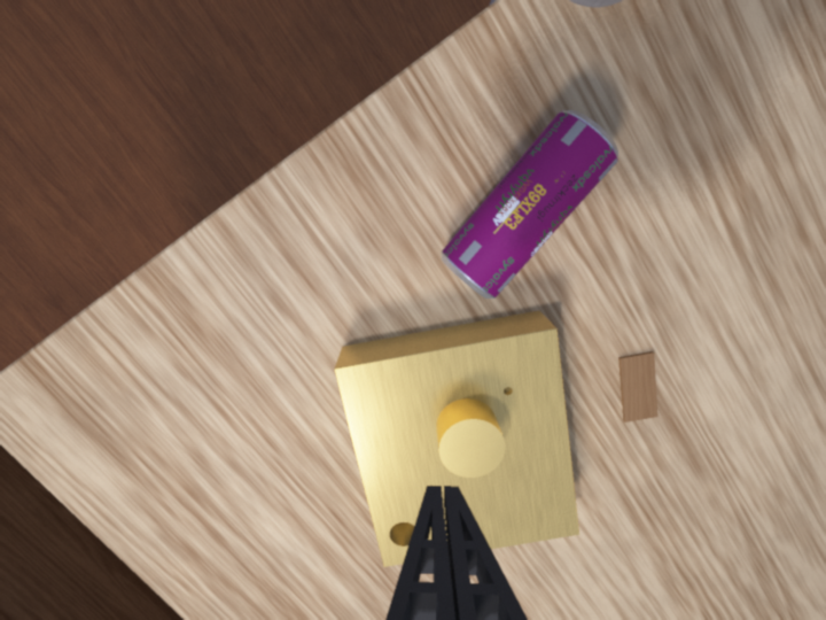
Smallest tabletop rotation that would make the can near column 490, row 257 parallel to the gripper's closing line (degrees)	52
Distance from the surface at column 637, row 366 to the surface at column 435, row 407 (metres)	0.179
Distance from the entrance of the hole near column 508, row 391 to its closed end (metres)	0.006
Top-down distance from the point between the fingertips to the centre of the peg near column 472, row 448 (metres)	0.101
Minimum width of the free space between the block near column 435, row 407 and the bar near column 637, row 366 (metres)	0.061
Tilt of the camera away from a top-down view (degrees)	16
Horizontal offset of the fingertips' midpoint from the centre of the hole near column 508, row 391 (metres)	0.093
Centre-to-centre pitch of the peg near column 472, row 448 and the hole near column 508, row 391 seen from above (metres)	0.042
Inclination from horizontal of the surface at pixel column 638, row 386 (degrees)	0
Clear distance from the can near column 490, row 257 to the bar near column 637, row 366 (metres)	0.127
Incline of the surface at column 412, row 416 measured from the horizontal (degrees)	0
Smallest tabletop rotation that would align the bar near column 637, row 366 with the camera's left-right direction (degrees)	79
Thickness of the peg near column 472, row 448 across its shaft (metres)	0.047
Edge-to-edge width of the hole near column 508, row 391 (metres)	0.007
